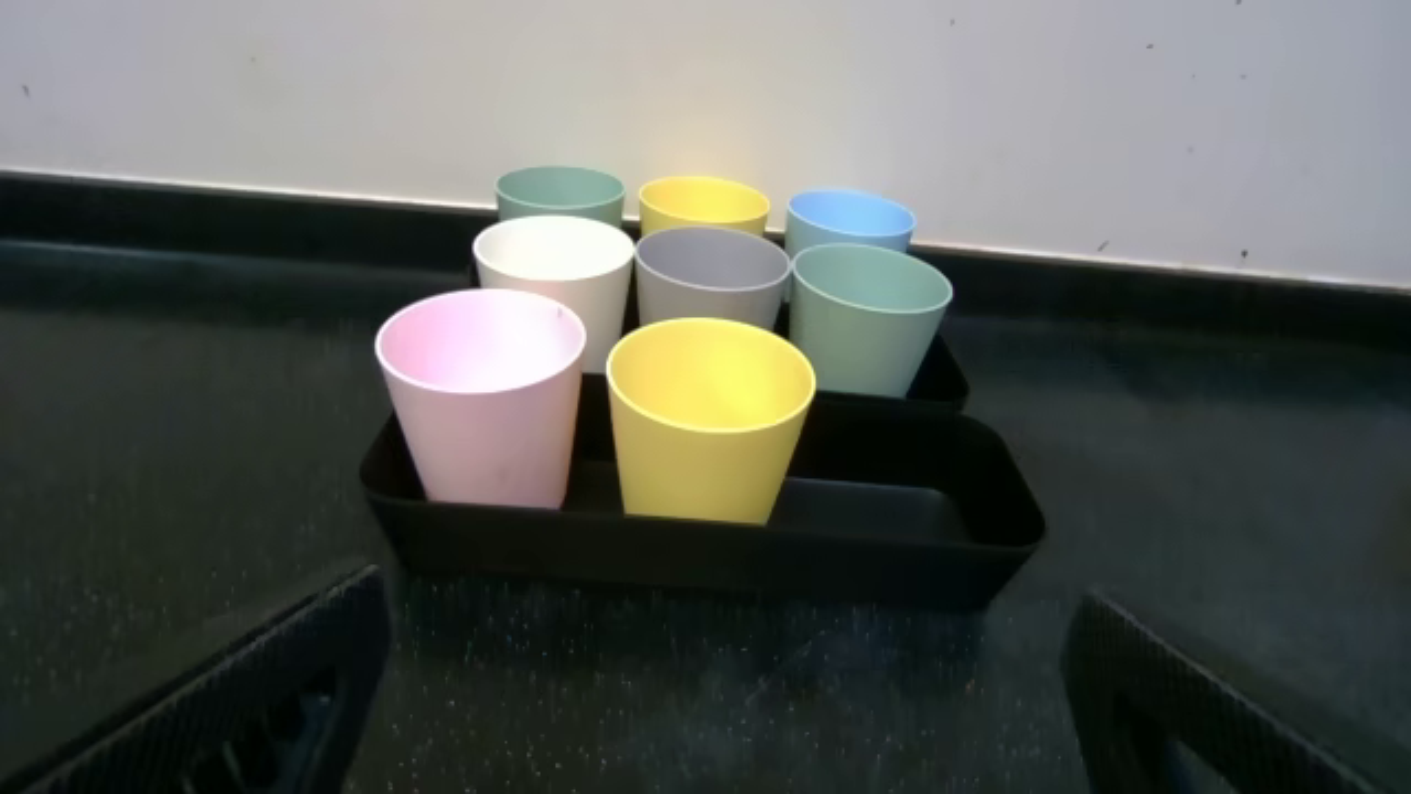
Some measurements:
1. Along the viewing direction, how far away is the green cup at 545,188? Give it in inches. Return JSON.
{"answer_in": 16}
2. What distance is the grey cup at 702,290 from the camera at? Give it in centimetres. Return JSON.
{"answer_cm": 32}
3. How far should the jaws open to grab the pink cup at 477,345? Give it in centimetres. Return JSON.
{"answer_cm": 7}
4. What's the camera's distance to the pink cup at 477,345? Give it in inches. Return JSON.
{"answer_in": 12}
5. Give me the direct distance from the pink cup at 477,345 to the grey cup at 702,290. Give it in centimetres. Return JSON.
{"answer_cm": 10}
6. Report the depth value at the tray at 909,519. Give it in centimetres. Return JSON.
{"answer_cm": 33}
